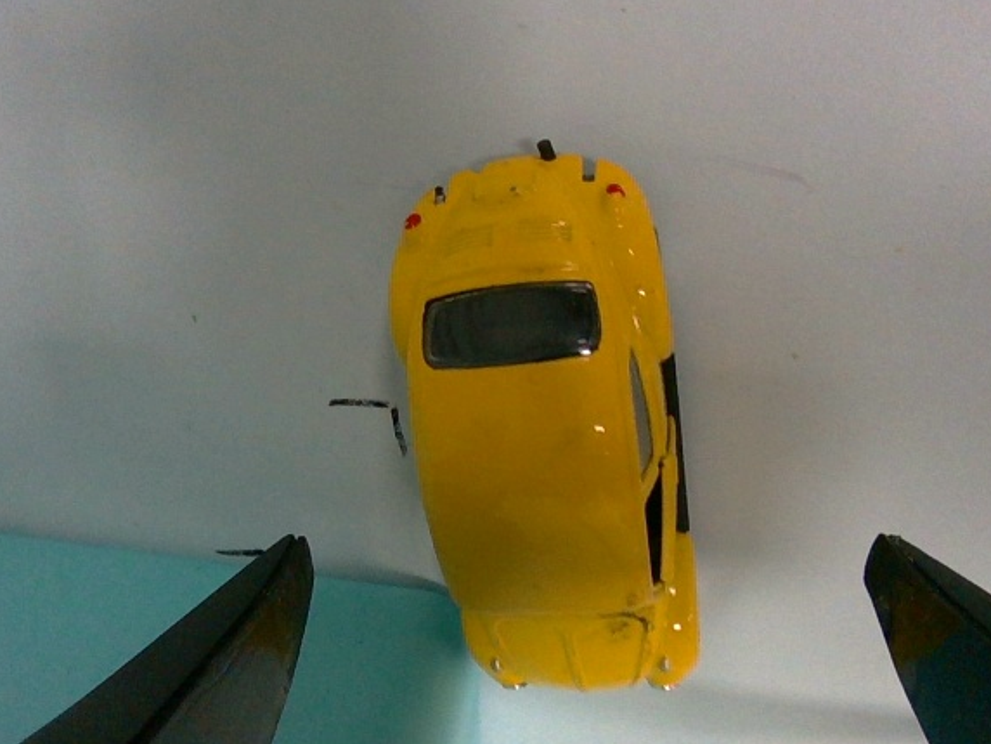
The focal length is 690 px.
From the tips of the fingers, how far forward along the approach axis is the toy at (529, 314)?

around 0.7 centimetres

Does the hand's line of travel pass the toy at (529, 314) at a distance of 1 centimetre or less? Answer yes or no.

no

